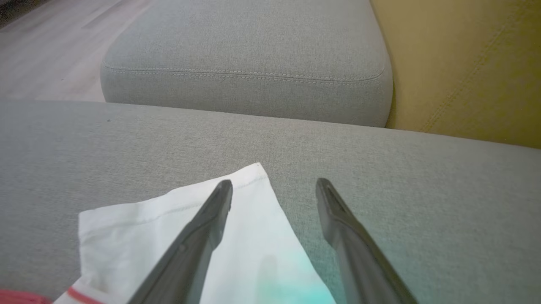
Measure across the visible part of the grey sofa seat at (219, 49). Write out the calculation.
Real span: about 50.7 cm
Endpoints: (116, 40), (389, 64)
Span in pixels = sqrt((389 - 116)^2 + (64 - 40)^2) = 274 px
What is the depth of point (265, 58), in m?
0.335
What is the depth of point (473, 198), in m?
0.155
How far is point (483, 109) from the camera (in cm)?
26.6
